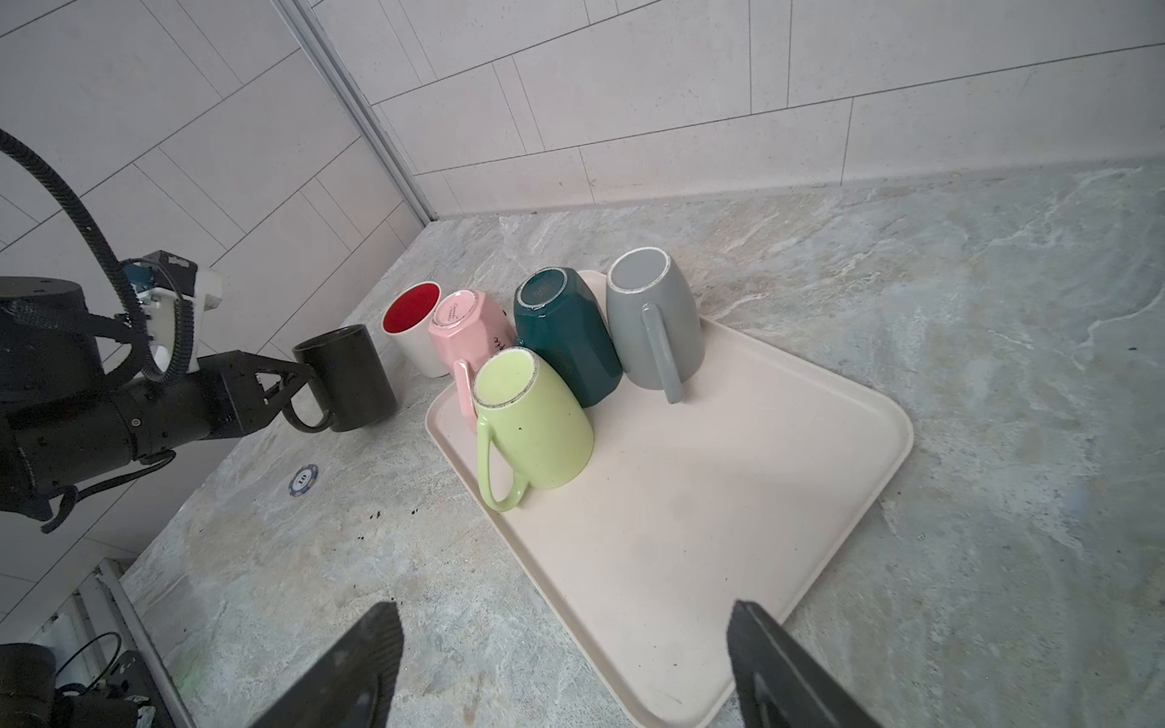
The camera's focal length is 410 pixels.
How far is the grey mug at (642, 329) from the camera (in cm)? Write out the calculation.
Physical size: about 7.6 cm
Edge pixels: (611, 337), (698, 315)
Size in pixels = sqrt((698 - 611)^2 + (337 - 315)^2) = 90 px
Distance = focal length * physical size / size in pixels = 410 * 7.6 / 90 = 34.6 cm
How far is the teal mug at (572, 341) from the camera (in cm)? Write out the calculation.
Physical size: about 12.8 cm
Edge pixels: (526, 280), (611, 392)
Size in pixels = sqrt((611 - 526)^2 + (392 - 280)^2) = 141 px
Distance = focal length * physical size / size in pixels = 410 * 12.8 / 141 = 37.2 cm
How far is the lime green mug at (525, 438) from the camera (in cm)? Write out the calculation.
Physical size: about 11.7 cm
Edge pixels: (489, 359), (549, 488)
Size in pixels = sqrt((549 - 489)^2 + (488 - 359)^2) = 142 px
Distance = focal length * physical size / size in pixels = 410 * 11.7 / 142 = 33.8 cm
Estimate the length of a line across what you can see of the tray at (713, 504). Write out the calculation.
Physical size: about 27.3 cm
Edge pixels: (545, 598), (740, 333)
Size in pixels = sqrt((740 - 545)^2 + (598 - 333)^2) = 329 px
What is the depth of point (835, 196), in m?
0.445
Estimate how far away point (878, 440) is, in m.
0.288
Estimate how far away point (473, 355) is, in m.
0.380
